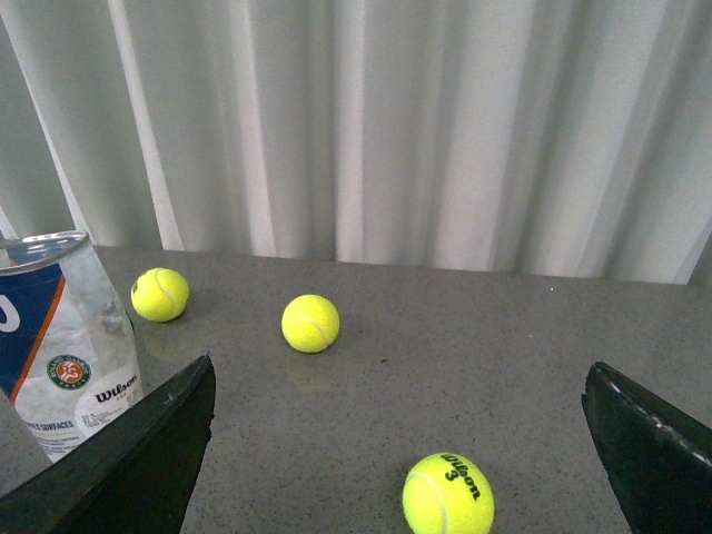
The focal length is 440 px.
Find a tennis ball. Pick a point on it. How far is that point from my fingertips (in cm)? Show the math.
Where the fingertips would meet: pixel (391, 371), depth ≈ 10.0 cm
Tennis ball: pixel (448, 494), depth ≈ 30.0 cm
Ahead = object depth − fingertip depth = 30.0 − 10.0 = 20.0 cm
Right of the fingertips ≈ 5.5 cm
Down from the fingertips ≈ 12.9 cm
Total distance = √(ahead² + right² + down²) = √(20.0² + 5.5² + 12.9²) = 24.4 cm
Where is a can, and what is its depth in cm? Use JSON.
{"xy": [63, 340], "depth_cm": 28.8}
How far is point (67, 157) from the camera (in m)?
0.656
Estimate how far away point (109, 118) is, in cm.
66.1
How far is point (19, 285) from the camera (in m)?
0.259
